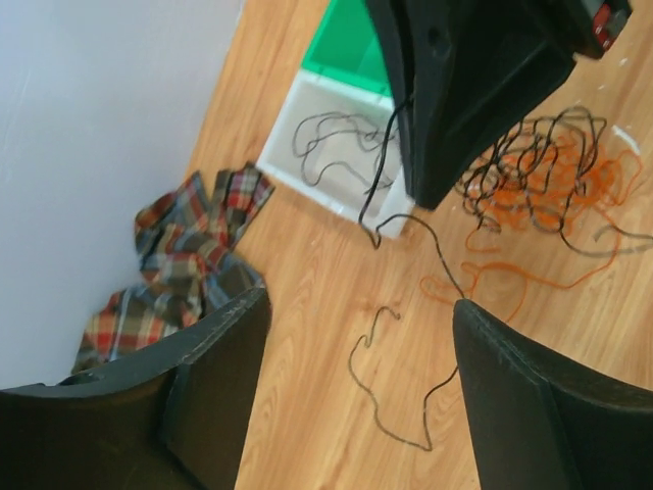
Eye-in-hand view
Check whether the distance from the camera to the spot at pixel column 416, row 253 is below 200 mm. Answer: No
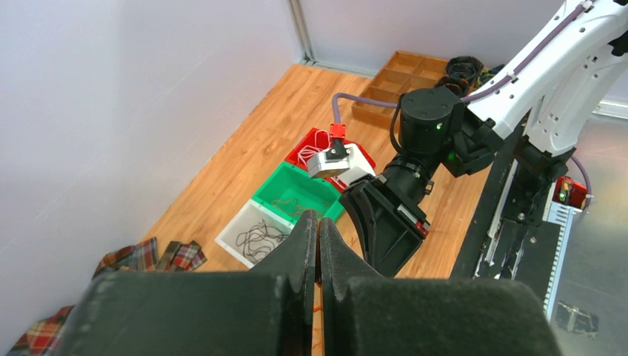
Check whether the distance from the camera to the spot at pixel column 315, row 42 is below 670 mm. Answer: No
